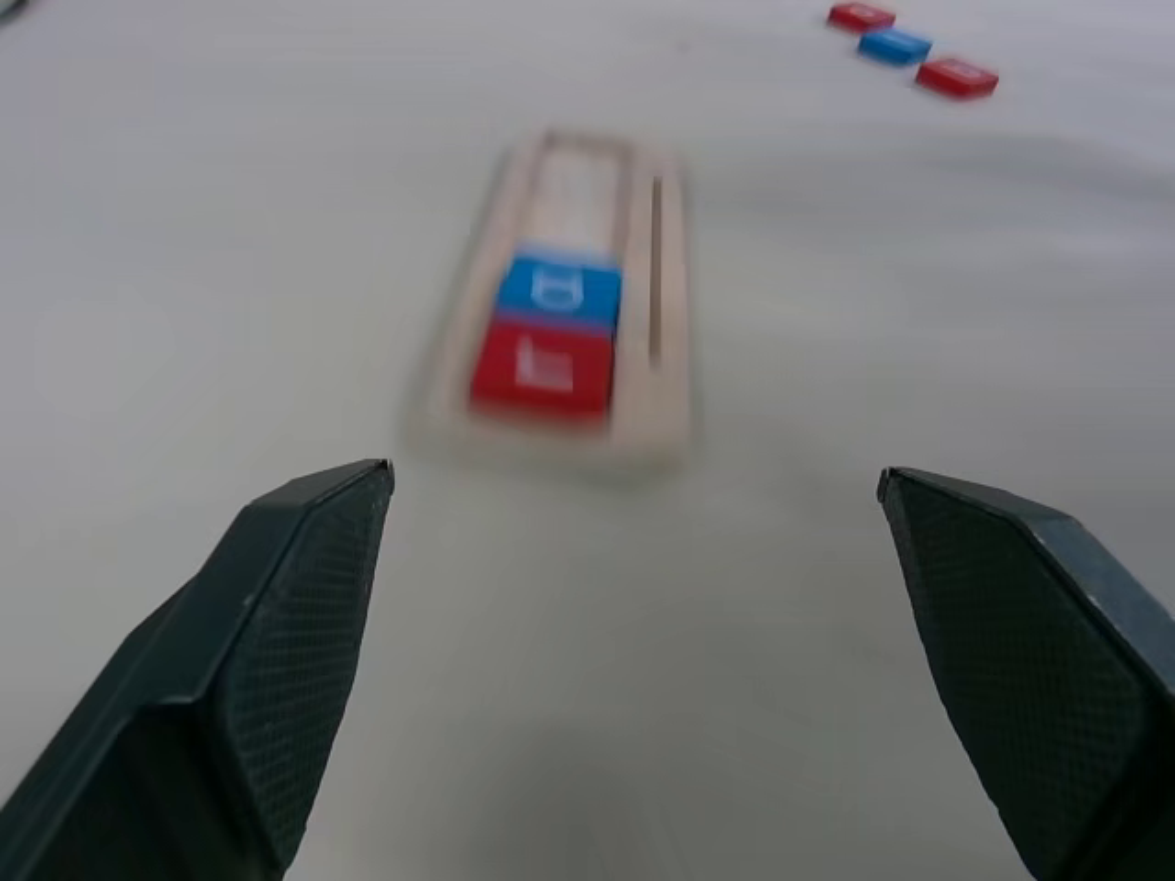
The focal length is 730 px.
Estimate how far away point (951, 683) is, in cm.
8.4
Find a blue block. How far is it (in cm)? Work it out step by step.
Pixel: (895, 46)
Edges: (863, 36), (926, 57)
Size in pixels = √((926 - 863)² + (57 - 36)²) = 66 px
Real size ≈ 4.0 cm
Distance from the camera = focal length · real size / size in pixels = 730 · 4.0 / 66 = 44.2 cm
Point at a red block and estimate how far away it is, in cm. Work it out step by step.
Pixel: (544, 371)
Edges: (478, 361), (610, 381)
Size in pixels = √((610 - 478)² + (381 - 361)²) = 134 px
Real size ≈ 3.4 cm
Distance from the camera = focal length · real size / size in pixels = 730 · 3.4 / 134 = 18.5 cm
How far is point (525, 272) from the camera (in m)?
0.214
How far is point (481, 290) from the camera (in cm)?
22.2
